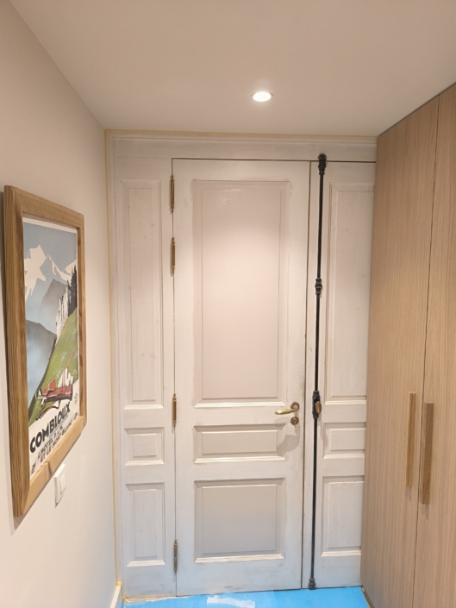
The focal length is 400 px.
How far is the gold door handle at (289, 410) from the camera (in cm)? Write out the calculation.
Edges: (276, 414), (298, 403)
True size ~ 13.4 cm
Size in pixels = sqrt((298 - 276)**2 + (414 - 403)**2) = 25 px
Depth = focal length * true size / size in pixels = 400 * 13.4 / 25 = 214.4 cm
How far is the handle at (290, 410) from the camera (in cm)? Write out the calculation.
Edges: (275, 414), (298, 402)
True size ~ 13.5 cm
Size in pixels = sqrt((298 - 275)**2 + (414 - 402)**2) = 26 px
Depth = focal length * true size / size in pixels = 400 * 13.5 / 26 = 207.7 cm
